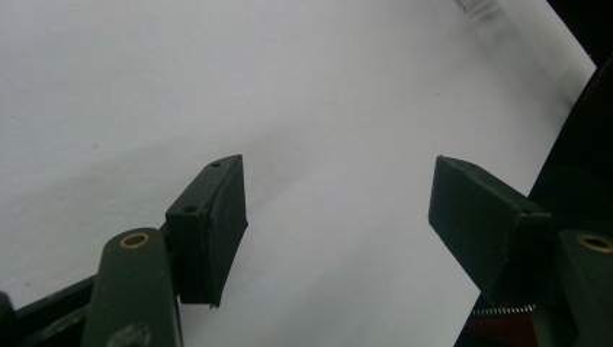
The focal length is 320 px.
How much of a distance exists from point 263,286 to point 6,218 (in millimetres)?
97

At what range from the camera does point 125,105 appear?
0.14 m

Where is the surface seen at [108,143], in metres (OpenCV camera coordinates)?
(-0.083, -0.013, 0.130)

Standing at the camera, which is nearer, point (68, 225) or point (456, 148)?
point (68, 225)

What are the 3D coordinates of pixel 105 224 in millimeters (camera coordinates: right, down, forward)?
(-77, 20, 120)

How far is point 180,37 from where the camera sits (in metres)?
0.16

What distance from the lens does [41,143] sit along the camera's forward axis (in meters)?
0.12

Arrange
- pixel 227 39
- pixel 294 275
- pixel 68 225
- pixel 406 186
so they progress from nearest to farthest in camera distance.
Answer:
1. pixel 68 225
2. pixel 294 275
3. pixel 227 39
4. pixel 406 186

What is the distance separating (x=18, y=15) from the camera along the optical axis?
0.430 ft

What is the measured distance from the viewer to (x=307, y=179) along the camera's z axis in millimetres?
168

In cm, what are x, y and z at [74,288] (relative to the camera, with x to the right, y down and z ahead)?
(-4.6, 2.3, 6.1)

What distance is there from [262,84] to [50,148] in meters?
0.10

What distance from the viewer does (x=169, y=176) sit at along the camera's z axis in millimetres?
137

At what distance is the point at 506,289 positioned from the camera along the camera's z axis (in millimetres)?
76

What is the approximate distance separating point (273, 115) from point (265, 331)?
10.7 centimetres

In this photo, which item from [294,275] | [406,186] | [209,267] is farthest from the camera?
[406,186]

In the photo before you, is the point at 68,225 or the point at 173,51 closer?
the point at 68,225

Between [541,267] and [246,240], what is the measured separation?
10.8 centimetres

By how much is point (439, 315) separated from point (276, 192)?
11.7 cm

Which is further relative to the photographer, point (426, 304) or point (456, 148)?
point (456, 148)

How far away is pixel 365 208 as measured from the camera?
17.9 cm

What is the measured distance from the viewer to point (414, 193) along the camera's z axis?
0.660ft

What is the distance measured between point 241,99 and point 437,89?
0.17m
